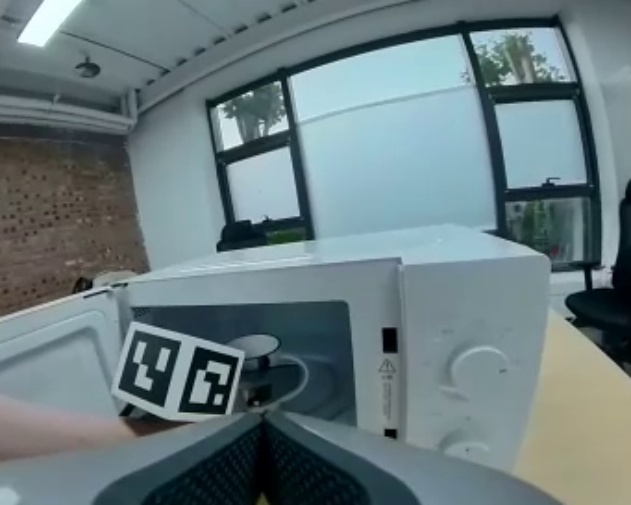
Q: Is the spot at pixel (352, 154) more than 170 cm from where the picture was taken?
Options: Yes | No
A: Yes
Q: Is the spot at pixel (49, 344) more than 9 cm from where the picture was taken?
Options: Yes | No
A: Yes
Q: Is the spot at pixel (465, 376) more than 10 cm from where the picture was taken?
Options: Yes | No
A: Yes
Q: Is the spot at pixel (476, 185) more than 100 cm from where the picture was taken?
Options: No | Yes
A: Yes
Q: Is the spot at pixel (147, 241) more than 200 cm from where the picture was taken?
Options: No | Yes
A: Yes
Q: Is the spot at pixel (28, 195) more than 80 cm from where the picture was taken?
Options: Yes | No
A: Yes
